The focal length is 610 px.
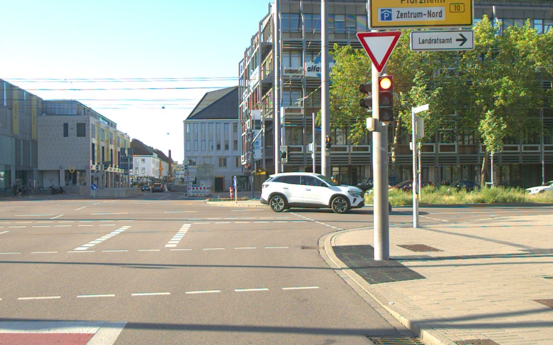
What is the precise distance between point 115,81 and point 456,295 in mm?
28642

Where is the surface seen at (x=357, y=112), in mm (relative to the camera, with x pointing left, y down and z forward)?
(-7866, -5508, 59020)

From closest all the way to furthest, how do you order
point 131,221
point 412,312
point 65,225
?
1. point 412,312
2. point 65,225
3. point 131,221

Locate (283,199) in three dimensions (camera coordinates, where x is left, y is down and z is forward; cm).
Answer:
(-29, 109, 2592)

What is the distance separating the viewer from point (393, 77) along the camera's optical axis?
191ft

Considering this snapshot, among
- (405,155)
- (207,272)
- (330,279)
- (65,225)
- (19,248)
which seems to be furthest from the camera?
(405,155)

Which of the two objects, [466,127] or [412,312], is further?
[466,127]

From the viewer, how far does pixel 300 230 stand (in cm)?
1771

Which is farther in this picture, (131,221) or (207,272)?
(131,221)

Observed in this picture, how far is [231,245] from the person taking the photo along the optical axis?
44.6ft

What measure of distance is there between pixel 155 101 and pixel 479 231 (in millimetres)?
21491

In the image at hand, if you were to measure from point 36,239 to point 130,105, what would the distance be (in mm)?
22269

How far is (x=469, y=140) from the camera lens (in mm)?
71611

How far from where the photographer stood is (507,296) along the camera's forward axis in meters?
7.61

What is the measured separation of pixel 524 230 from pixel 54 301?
13247 mm

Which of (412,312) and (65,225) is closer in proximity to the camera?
(412,312)

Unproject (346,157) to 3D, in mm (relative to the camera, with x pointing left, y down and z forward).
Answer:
(-7794, -1627, 67894)

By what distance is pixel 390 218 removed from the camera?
22.8 metres

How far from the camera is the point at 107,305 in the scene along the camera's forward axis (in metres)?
7.20

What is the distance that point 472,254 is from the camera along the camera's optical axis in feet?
38.2

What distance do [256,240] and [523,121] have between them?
166 feet

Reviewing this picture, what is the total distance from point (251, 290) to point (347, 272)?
7.53 feet

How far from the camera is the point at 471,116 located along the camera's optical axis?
188 feet
